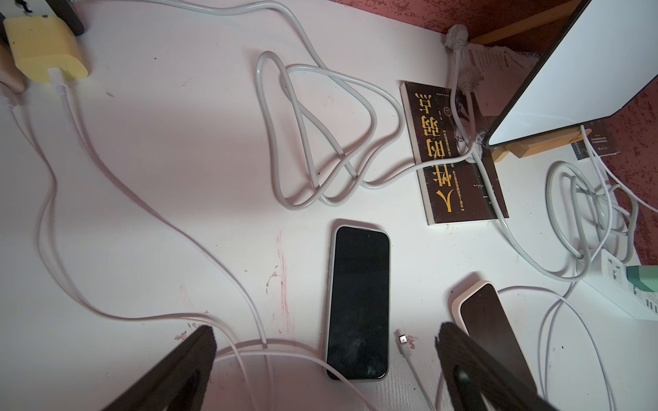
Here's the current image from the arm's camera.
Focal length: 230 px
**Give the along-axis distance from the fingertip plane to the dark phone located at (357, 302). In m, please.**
0.118 m

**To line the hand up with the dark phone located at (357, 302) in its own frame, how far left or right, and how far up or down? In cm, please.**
Right by 3.4 cm and down by 11.6 cm

